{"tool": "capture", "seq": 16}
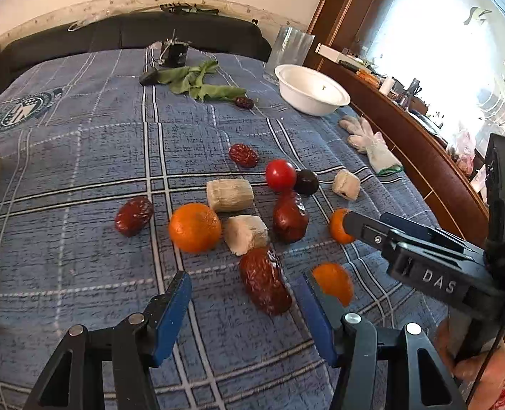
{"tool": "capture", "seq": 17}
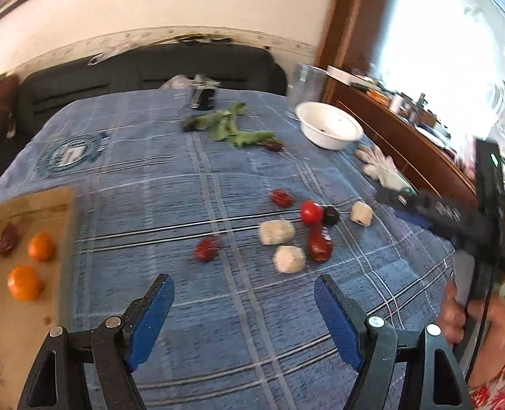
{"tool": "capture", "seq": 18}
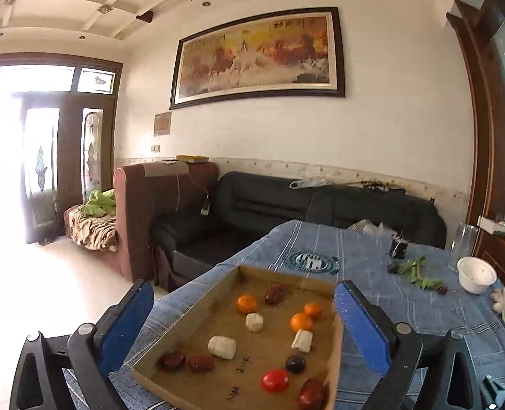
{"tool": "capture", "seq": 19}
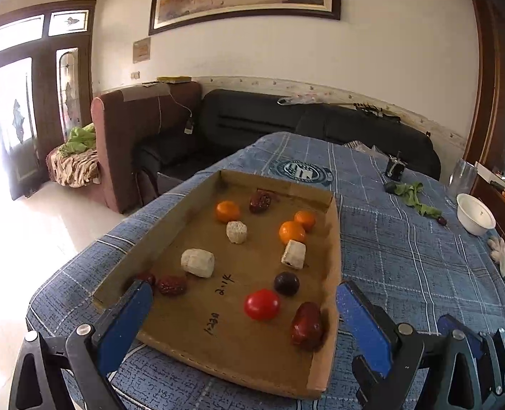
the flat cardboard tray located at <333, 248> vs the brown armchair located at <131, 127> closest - The flat cardboard tray.
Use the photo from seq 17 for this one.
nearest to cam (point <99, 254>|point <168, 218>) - Point <99, 254>.
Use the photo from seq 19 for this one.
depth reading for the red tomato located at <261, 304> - 18 centimetres.
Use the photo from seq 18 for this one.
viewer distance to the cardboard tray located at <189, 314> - 27 centimetres.
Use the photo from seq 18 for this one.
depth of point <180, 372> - 20 centimetres.
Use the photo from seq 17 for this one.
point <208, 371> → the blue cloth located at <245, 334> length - 5 centimetres.
